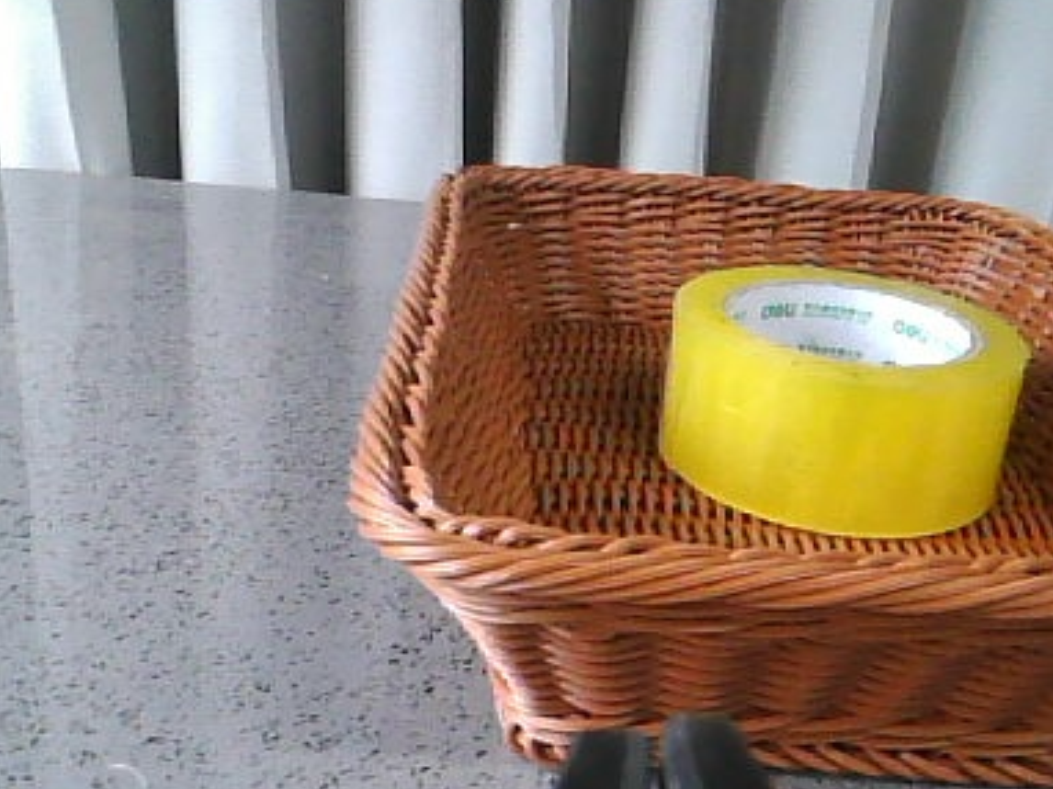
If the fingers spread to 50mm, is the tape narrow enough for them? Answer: No
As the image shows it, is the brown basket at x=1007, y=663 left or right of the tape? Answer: Right
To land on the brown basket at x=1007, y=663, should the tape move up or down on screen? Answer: Down
